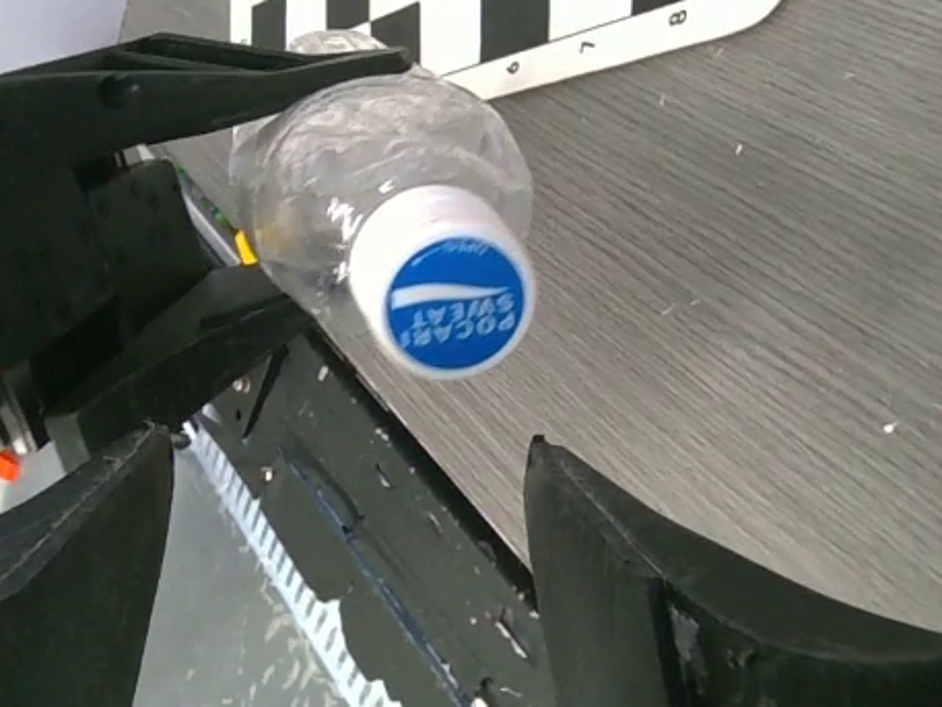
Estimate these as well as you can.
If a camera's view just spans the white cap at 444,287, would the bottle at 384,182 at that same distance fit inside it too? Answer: No.
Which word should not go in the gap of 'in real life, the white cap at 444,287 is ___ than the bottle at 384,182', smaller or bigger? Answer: Bigger.
